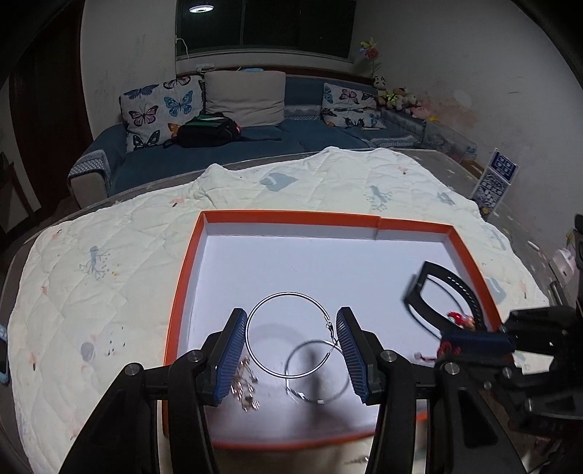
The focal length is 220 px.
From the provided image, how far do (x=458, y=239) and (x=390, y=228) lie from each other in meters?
0.10

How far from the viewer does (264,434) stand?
0.368 ft

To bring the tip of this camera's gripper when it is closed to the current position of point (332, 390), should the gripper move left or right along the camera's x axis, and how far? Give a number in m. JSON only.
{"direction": "right", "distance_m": 0.029}

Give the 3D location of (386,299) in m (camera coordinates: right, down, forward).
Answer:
(0.087, 0.042, 0.191)

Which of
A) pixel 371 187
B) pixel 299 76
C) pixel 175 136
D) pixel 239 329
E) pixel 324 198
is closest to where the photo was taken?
pixel 239 329

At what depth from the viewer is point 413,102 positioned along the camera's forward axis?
4.989 ft

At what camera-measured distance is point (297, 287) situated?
192 mm

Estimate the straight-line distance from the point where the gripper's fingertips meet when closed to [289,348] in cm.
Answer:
4.4

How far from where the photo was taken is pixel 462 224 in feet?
0.93

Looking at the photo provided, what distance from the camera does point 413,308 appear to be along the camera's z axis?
7.35 inches

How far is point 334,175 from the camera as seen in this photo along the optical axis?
321mm

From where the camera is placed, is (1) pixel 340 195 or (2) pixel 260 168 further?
(2) pixel 260 168

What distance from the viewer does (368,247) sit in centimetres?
23.1

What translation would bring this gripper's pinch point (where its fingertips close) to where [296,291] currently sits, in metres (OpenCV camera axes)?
(0.004, -0.002, 0.058)

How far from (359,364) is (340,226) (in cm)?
16.6

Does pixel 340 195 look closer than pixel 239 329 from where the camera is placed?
No

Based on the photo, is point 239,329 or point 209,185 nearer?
point 239,329

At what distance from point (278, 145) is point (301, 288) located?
46.88 inches

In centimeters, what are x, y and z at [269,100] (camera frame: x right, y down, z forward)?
(-16.6, -113.9, 138.4)

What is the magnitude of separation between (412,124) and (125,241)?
214.6 cm

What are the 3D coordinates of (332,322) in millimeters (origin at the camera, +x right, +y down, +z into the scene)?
(33, 56, 173)

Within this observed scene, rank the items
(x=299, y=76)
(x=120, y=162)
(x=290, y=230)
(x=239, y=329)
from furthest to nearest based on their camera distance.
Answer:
(x=299, y=76) > (x=120, y=162) > (x=290, y=230) > (x=239, y=329)

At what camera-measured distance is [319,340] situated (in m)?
0.16

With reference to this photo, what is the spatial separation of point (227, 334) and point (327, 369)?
9.0cm

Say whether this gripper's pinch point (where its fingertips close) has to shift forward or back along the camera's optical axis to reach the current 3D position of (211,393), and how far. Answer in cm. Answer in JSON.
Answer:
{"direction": "back", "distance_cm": 6.8}

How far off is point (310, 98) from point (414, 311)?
1.96 meters

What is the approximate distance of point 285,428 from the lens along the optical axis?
0.12 m
